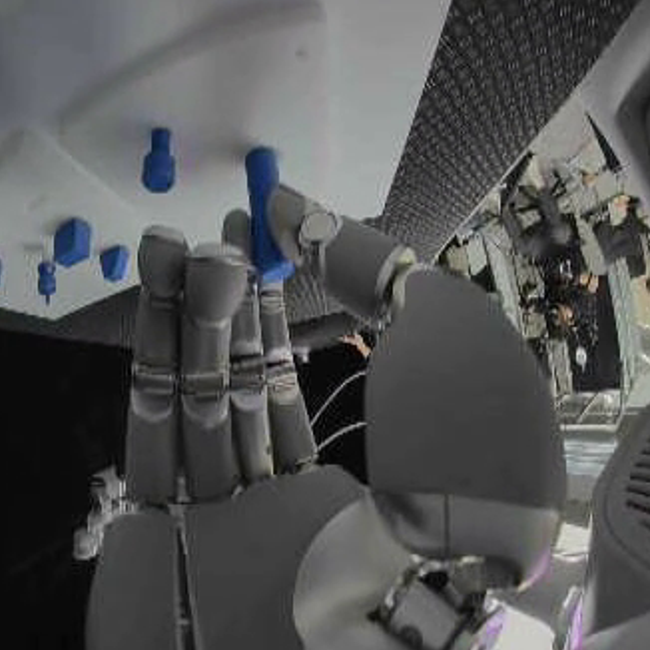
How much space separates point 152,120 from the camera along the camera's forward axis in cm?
8.0

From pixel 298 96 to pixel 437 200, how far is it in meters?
0.178

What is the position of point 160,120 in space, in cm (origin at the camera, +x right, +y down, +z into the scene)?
(-6.6, -6.5, 8.2)

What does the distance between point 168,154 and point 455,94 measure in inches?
5.60

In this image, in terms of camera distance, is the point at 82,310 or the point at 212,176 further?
the point at 82,310

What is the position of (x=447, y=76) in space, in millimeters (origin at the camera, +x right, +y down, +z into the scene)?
(61, -98, 102)

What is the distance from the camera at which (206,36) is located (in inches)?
2.41

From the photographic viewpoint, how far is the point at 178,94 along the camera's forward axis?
0.075 metres

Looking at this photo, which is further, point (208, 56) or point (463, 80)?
point (463, 80)

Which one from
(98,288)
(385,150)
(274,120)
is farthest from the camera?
(98,288)

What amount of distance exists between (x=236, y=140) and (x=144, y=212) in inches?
2.80

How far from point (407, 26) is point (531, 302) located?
8.308ft

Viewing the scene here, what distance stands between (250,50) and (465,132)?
141mm

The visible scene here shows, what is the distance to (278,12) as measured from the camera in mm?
62

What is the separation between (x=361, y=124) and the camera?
0.121 meters

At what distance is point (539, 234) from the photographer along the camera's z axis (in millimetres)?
1753

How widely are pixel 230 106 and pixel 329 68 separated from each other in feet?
0.137

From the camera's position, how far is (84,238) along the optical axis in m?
0.109

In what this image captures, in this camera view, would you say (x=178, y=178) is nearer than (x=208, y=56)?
No

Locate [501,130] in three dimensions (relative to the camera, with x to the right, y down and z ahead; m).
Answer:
(0.123, -0.106, 0.142)

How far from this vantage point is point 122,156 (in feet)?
0.292

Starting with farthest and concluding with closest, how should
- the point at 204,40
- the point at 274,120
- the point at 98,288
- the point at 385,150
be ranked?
the point at 98,288, the point at 385,150, the point at 274,120, the point at 204,40

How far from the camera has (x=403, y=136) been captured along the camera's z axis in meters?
0.136
